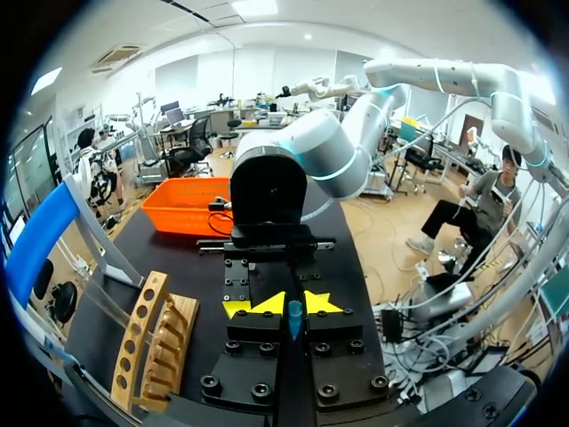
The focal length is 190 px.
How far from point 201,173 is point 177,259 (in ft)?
7.447

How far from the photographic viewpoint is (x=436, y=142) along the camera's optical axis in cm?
279.7

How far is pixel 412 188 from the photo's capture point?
8.278 feet

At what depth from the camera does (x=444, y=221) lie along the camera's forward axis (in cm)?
123.4

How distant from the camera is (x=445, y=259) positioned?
1424 mm

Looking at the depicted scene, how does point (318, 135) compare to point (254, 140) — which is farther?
point (254, 140)

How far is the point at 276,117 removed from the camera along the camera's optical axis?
165.5cm

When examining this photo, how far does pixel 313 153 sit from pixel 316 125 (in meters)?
0.045

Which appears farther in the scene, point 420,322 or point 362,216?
point 362,216

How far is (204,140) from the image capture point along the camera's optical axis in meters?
2.085

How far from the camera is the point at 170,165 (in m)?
2.106

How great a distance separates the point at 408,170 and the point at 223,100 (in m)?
4.215

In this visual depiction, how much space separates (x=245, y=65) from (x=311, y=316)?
5.336 meters

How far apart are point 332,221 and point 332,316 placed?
17.18 inches

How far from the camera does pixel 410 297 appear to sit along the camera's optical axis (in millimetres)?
882

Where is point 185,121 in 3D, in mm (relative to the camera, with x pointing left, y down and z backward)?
(1448, -1360, -1961)

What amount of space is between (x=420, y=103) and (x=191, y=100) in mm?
6419

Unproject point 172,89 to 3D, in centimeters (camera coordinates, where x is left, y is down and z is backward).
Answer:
(348.9, -383.7, -354.4)

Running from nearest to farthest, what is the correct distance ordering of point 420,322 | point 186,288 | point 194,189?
point 186,288 < point 194,189 < point 420,322

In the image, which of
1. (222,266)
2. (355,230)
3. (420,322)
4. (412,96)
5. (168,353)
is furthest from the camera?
(412,96)

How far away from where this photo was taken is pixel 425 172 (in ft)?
10.150

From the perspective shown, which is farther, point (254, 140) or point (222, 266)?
point (222, 266)

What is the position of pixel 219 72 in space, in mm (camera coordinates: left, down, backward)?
(1934, -3917, -3466)
